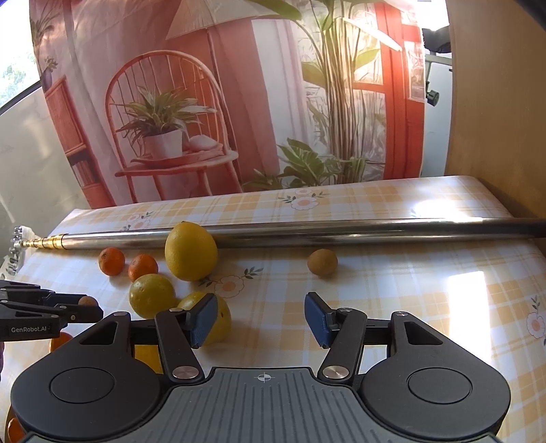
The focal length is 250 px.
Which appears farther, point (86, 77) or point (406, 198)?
point (86, 77)

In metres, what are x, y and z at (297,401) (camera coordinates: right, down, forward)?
(0.008, 0.036, 0.048)

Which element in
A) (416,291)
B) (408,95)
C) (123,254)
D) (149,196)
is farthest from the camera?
(149,196)

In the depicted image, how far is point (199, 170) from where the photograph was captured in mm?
713

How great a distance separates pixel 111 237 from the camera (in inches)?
12.90

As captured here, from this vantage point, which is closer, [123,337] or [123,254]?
[123,337]

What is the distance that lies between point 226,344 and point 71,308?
0.493 feet

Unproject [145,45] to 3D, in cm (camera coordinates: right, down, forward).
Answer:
(-30.8, -50.8, 47.3)

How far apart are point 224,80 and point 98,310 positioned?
56.2 cm

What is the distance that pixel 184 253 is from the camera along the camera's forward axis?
0.786 feet

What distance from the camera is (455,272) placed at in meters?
0.203

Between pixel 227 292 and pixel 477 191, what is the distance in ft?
1.343

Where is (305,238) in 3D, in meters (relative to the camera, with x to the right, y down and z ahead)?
(0.044, -0.001, 0.263)

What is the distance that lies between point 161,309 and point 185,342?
16.9 centimetres

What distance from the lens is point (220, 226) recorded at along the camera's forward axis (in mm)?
286

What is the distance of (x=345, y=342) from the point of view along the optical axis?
0.072 m

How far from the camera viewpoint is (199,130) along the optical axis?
24.95 inches

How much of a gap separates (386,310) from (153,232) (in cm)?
27.8

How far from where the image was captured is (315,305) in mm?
112

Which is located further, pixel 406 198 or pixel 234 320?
pixel 406 198

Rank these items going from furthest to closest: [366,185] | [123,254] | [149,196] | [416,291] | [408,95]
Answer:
1. [149,196]
2. [408,95]
3. [366,185]
4. [123,254]
5. [416,291]

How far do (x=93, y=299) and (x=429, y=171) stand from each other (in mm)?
778

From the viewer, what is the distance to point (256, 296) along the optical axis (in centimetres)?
23.8
